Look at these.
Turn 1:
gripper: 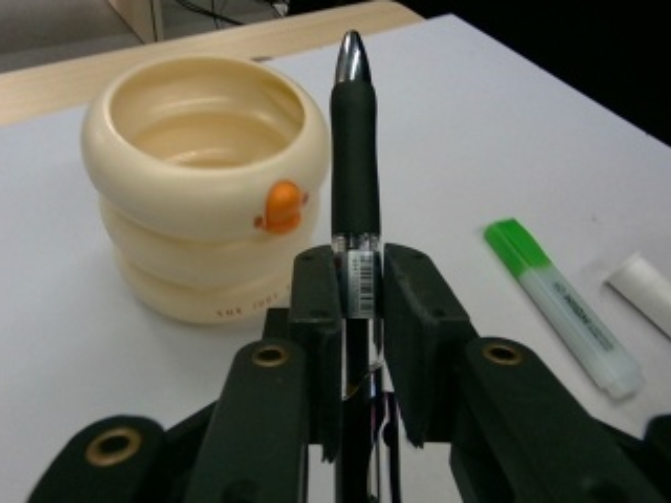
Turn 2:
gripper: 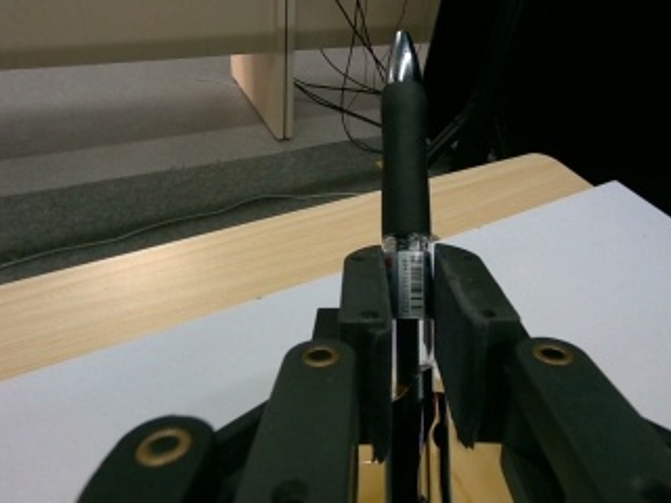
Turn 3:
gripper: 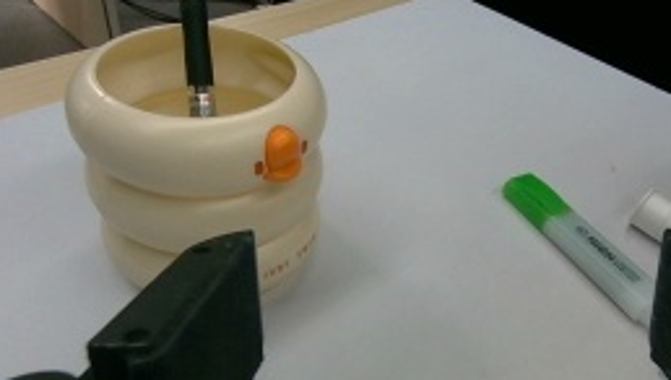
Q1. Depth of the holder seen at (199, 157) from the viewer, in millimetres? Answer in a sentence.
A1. The holder seen at (199, 157) has a depth from the camera of 213 millimetres.

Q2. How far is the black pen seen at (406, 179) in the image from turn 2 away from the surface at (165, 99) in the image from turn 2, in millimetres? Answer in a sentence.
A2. The distance of the black pen seen at (406, 179) in the image from turn 2 from the surface at (165, 99) in the image from turn 2 is about 2050 millimetres.

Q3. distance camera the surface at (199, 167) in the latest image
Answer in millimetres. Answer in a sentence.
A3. The surface at (199, 167) in the latest image is at a depth of 215 millimetres.

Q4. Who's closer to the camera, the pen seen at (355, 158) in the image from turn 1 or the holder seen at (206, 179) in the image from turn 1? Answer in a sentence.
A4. Of the pen seen at (355, 158) in the image from turn 1 and the holder seen at (206, 179) in the image from turn 1, nearest the camera position is the pen.

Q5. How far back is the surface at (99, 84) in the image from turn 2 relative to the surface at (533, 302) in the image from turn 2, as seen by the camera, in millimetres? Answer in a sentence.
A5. Along the optical axis, the surface at (99, 84) in the image from turn 2 is offset behind the surface at (533, 302) in the image from turn 2 by 1616 millimetres.

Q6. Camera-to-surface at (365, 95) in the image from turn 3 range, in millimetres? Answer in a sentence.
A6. Looking through the camera, the surface at (365, 95) in the image from turn 3 is about 435 millimetres away.

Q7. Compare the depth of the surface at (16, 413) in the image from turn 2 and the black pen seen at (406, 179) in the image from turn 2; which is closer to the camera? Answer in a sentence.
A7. Of the surface at (16, 413) in the image from turn 2 and the black pen seen at (406, 179) in the image from turn 2, the camera is closer to the black pen seen at (406, 179) in the image from turn 2.

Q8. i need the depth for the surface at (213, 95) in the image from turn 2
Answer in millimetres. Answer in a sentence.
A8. In camera coordinates, the surface at (213, 95) in the image from turn 2 has a depth of 1973 millimetres.

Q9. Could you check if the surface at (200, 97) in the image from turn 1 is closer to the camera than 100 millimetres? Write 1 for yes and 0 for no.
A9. 0

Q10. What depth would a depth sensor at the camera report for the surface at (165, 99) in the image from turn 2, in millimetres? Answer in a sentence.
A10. The distance between the camera and the surface at (165, 99) in the image from turn 2 comes out to 1915 millimetres.

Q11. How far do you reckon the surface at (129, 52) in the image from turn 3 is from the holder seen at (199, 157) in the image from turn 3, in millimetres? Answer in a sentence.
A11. Between the surface at (129, 52) in the image from turn 3 and the holder seen at (199, 157) in the image from turn 3, the distance is 77 millimetres.

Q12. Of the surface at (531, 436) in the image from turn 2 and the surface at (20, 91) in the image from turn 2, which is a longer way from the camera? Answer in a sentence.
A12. Of the two, the surface at (531, 436) in the image from turn 2 and the surface at (20, 91) in the image from turn 2, the farther is the surface at (20, 91) in the image from turn 2.

